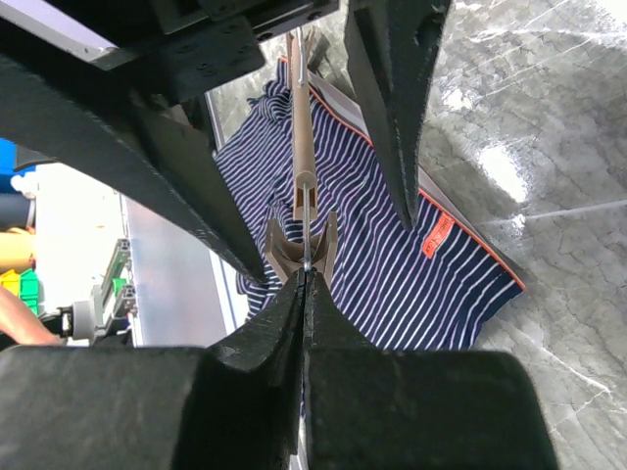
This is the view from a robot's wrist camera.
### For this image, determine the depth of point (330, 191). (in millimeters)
319 mm

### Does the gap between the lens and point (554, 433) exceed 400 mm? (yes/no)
No

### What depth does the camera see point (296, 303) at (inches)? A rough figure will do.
4 in

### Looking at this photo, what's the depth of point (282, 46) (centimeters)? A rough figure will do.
40 cm

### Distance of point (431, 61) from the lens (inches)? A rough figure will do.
4 in

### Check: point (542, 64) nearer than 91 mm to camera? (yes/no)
No

